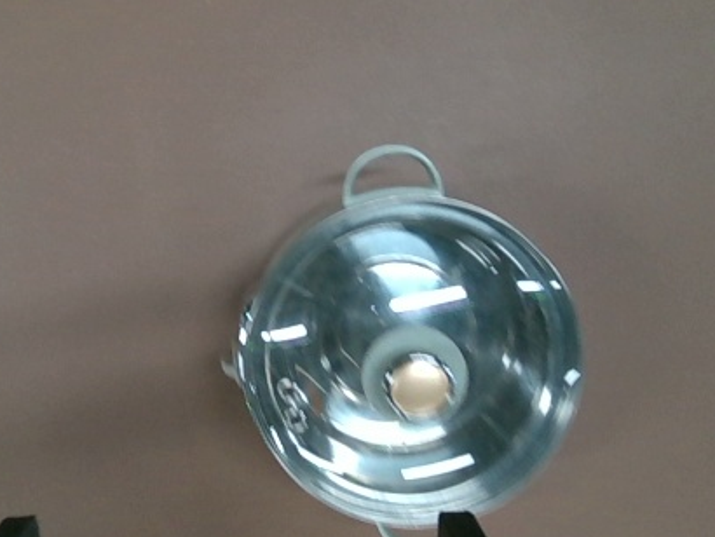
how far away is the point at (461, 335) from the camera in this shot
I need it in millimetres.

About 552 mm from the camera.

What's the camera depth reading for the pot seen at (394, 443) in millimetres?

I'd estimate 553 mm.

